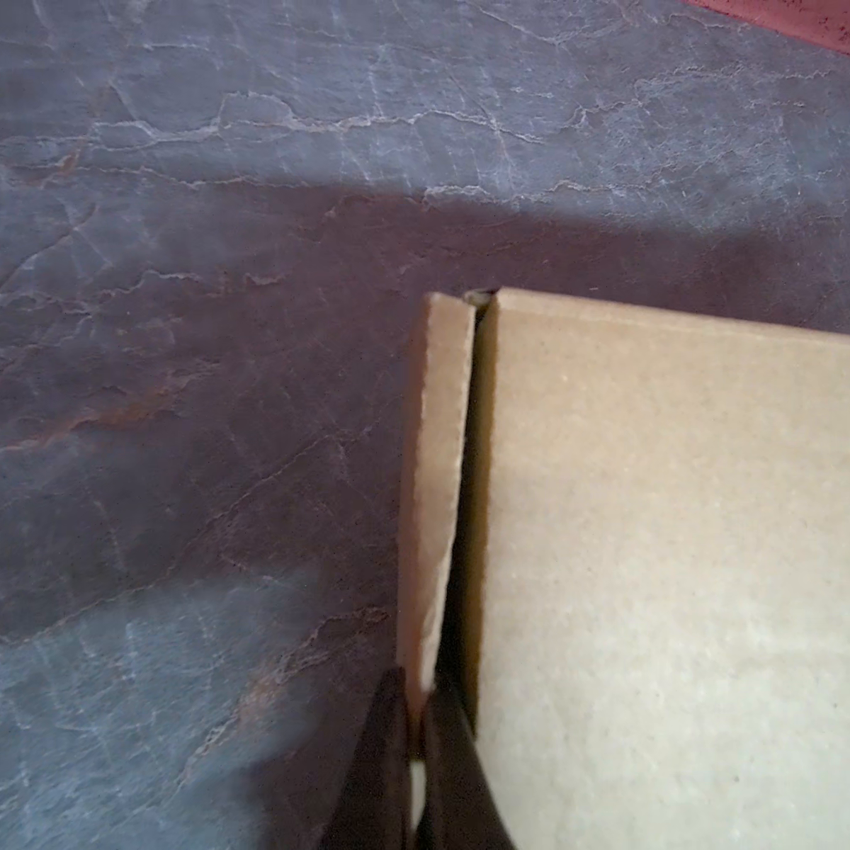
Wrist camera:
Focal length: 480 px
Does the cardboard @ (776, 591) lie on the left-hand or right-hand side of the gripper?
Right

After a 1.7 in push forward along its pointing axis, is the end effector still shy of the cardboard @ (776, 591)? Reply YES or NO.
NO

